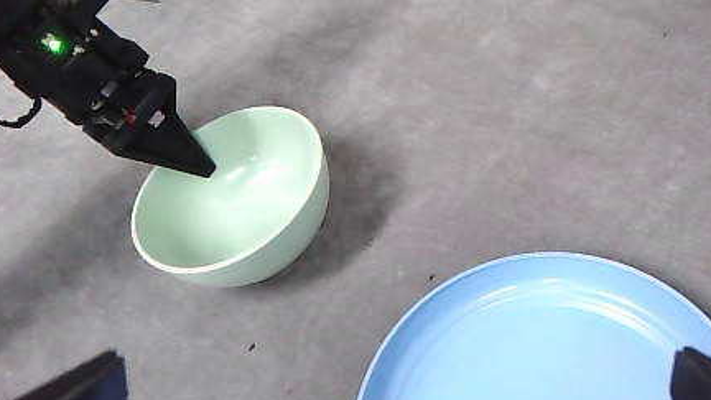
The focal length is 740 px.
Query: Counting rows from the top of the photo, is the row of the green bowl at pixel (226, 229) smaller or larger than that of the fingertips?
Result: smaller
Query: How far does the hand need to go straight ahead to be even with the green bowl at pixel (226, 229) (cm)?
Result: 37.6 centimetres
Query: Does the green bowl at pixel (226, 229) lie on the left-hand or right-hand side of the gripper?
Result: left
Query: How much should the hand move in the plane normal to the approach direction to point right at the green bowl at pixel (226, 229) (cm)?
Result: left: 12.2 centimetres / down: 14.0 centimetres
